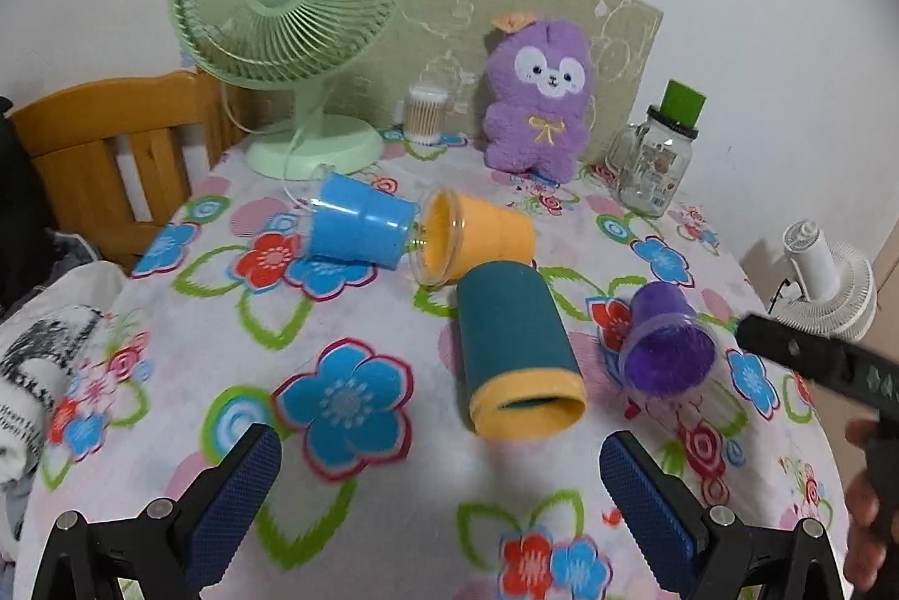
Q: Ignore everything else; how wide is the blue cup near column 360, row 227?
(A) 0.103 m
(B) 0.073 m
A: (B)
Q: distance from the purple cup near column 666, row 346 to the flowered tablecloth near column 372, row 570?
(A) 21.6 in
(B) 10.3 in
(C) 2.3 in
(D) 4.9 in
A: (B)
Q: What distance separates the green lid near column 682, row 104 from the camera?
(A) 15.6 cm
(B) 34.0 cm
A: (B)
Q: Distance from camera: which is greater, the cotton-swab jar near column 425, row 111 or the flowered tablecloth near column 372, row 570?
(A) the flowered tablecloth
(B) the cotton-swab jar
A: (B)
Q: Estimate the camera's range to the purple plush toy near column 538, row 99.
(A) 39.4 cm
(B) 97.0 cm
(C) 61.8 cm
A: (A)
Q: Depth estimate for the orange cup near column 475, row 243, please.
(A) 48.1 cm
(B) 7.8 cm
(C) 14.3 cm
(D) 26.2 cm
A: (D)
